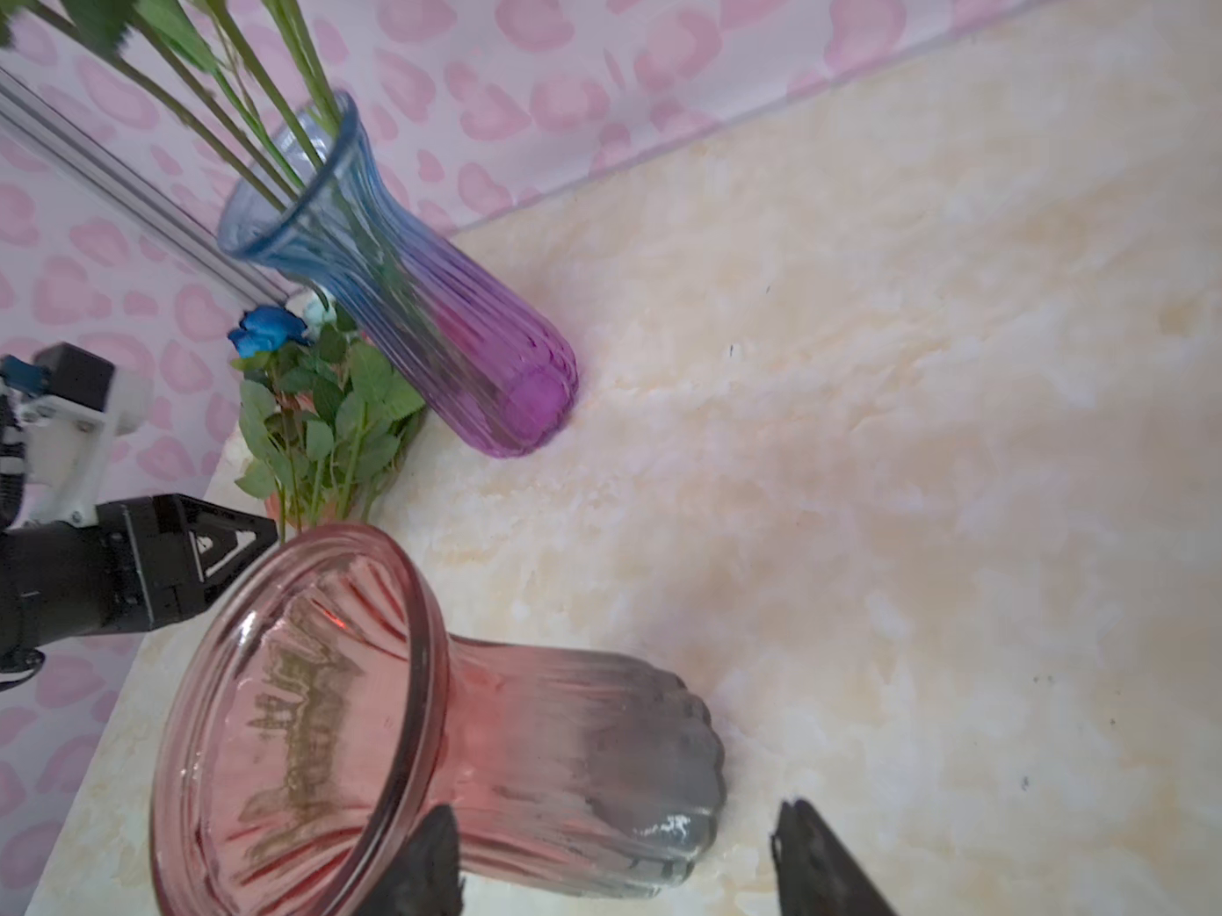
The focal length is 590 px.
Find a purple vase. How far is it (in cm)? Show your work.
Location: (474, 349)
Edge pixels: (305, 188), (573, 399)
Size in pixels = sqrt((573 - 305)^2 + (399 - 188)^2) = 341 px
Actual size: about 20.7 cm
Distance = focal length * actual size / size in pixels = 590 * 20.7 / 341 = 35.8 cm
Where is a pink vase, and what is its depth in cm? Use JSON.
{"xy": [346, 718], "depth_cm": 19.2}
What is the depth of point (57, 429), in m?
0.30
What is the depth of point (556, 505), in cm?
41.9
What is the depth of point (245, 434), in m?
0.55
